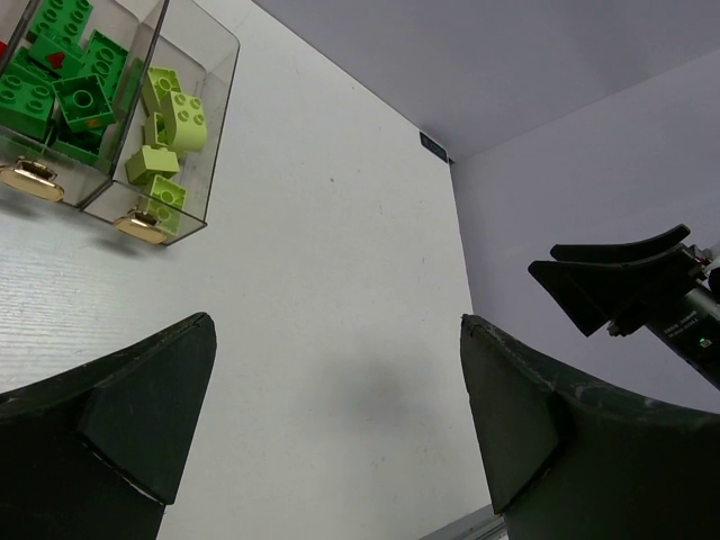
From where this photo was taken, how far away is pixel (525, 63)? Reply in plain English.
73.6 centimeters, roughly.
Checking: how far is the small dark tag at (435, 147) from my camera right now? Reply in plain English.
It's 92.5 centimeters away.
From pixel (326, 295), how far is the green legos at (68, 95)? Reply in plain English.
About 33.3 centimeters, straight-line.
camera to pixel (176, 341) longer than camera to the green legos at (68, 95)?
no
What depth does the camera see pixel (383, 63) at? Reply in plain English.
71.3 centimeters.
